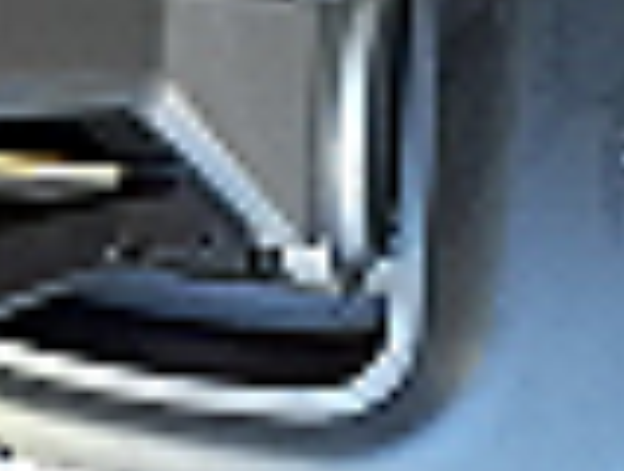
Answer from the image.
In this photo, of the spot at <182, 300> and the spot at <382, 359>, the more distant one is the spot at <182, 300>.
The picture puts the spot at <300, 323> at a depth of 45 centimetres.
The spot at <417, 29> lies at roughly 36 centimetres from the camera.
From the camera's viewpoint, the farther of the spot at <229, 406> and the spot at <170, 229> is the spot at <229, 406>.
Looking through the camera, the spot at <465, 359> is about 40 centimetres away.
